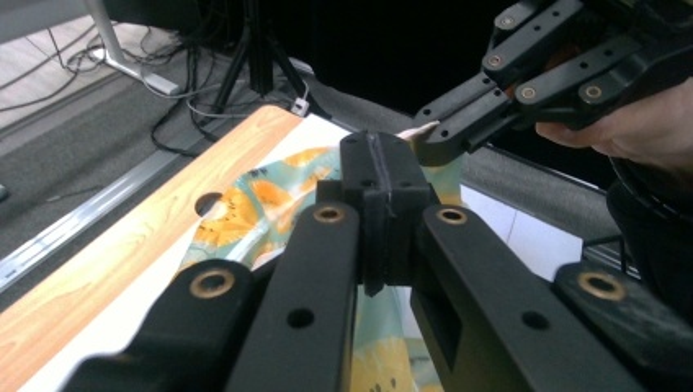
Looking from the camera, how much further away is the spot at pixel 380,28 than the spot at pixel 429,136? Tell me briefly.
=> Approximately 1.15 m.
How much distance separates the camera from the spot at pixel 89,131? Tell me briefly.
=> 1.36 m, roughly.
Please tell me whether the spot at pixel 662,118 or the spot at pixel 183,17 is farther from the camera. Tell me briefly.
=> Looks like the spot at pixel 183,17.
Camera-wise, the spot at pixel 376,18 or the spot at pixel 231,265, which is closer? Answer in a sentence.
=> The nearer one is the spot at pixel 231,265.
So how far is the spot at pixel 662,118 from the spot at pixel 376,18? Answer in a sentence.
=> The distance is about 1.28 m.
